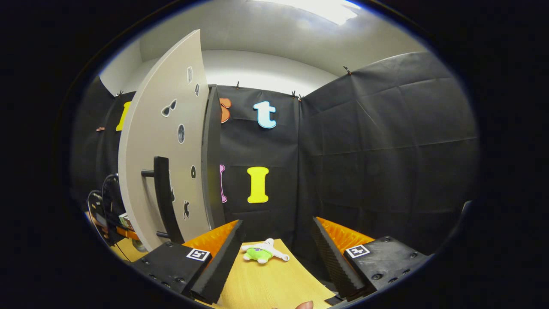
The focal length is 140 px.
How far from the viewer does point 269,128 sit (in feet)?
3.672

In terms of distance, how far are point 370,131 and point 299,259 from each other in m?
1.448

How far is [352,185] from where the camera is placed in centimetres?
71.5

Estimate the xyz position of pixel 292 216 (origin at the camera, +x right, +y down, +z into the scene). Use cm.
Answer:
(15.3, 59.8, 113.3)

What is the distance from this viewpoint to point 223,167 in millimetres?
940

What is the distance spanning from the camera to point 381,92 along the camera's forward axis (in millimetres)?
530

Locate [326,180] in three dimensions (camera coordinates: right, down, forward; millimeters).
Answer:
(362, 179, 911)

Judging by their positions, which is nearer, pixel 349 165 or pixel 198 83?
pixel 198 83

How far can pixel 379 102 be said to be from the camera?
0.556m

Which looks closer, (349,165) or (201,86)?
(201,86)

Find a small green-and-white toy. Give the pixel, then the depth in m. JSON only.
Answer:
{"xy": [262, 252], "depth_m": 0.544}

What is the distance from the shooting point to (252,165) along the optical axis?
1035 mm

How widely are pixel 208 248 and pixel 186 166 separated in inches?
10.23

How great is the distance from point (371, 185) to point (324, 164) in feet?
1.298

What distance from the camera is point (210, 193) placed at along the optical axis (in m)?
0.431

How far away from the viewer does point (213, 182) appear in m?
0.506

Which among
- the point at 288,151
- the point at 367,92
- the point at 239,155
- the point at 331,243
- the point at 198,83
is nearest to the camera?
the point at 331,243

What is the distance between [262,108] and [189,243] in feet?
3.830
